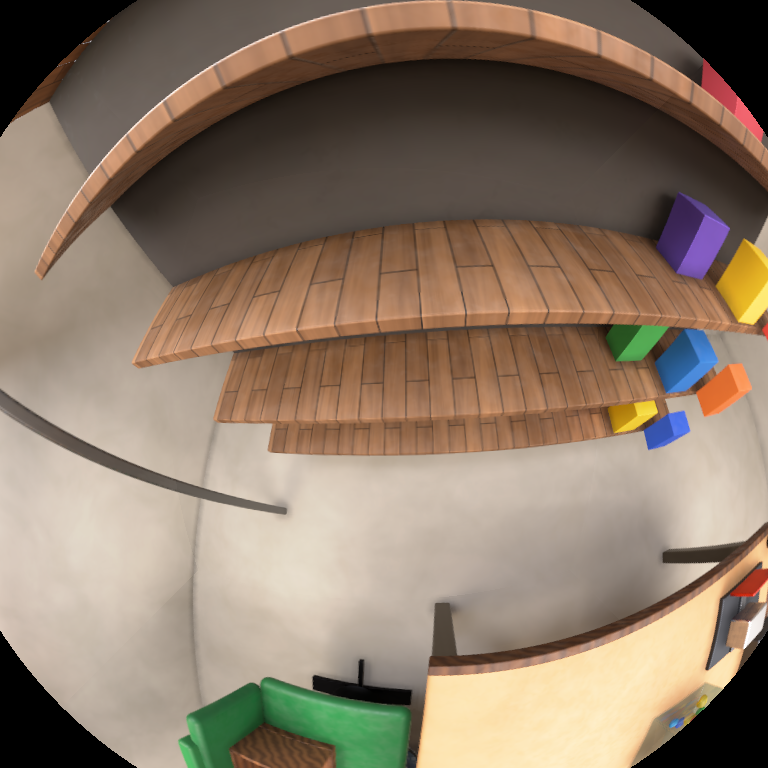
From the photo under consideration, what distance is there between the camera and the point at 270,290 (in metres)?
0.450

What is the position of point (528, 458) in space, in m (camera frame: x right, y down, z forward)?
(0.713, 0.368, 1.196)

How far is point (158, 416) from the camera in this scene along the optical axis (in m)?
1.160

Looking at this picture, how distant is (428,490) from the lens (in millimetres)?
1226

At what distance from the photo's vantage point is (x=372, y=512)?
1220mm

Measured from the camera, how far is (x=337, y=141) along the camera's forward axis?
329 mm

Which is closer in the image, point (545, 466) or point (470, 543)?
point (470, 543)

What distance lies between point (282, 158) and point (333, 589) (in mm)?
1557

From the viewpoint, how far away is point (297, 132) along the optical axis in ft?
1.005

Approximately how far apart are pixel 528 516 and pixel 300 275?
4.304 feet

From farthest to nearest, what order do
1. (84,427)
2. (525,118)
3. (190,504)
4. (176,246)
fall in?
(190,504), (84,427), (176,246), (525,118)

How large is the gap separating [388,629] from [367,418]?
107.6cm

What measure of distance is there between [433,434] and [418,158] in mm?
858

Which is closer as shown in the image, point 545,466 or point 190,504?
point 545,466

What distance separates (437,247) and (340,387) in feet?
1.476

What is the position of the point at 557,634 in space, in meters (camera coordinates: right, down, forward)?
(0.819, 1.183, 0.719)

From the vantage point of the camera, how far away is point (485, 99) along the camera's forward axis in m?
0.241

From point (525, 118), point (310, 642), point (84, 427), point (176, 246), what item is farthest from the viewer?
point (310, 642)

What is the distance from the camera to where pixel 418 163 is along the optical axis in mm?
364

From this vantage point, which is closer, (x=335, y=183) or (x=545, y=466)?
(x=335, y=183)

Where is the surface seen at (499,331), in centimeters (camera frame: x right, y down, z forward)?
(33.2, -15.1, 73.4)

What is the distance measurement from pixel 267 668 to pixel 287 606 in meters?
0.486

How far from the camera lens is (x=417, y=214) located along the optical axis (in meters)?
0.459
